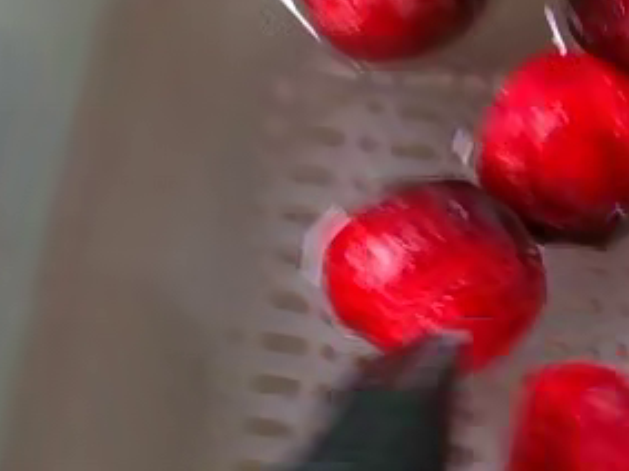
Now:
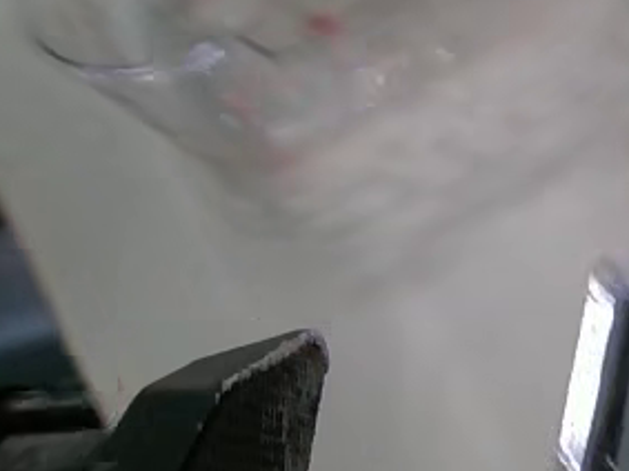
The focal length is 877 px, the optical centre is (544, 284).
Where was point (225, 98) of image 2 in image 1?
out of view
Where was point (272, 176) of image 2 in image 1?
out of view
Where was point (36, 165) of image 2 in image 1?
out of view
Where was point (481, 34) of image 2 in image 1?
out of view
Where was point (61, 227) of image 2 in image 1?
out of view
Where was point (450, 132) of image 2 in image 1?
out of view
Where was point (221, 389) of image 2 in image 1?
on the gripper
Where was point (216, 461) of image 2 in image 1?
on the gripper
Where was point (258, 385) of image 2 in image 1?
on the gripper
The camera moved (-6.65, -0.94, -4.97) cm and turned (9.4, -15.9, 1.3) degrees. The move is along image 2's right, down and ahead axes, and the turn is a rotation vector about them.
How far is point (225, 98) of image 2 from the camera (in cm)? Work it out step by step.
Match in image 1: out of view, so can't triangulate
Depth by eye ~ 28.3 cm
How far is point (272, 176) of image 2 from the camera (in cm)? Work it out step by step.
Match in image 1: out of view, so can't triangulate
Depth by eye ~ 27.2 cm
